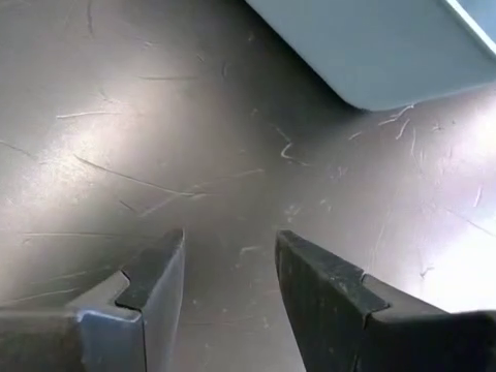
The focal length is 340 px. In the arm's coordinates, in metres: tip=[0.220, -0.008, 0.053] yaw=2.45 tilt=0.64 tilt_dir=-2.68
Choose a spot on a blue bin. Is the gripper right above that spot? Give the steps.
Blue bin: pixel (403, 52)
Going straight down, the gripper lands at: (190, 253)
Gap right in the image: about 0.067 m
Gap up in the image: about 0.075 m
Image right, in the arm's axes = (cos(yaw), sin(yaw)) = (cos(2.45), sin(2.45)) = (-0.770, 0.638)
Image up, in the arm's axes = (-sin(yaw), cos(yaw)) = (-0.638, -0.770)
Move = gap right * image right + gap up * image up = 0.067 * (-0.770, 0.638) + 0.075 * (-0.638, -0.770) = (-0.099, -0.015) m
New position = tip + move = (0.220, -0.008) + (-0.099, -0.015) = (0.121, -0.023) m
Distance to move = sqrt((-0.099)^2 + (-0.015)^2) = 0.100 m
Lined up (within 0.02 m)? 0.100 >= 0.02, so no
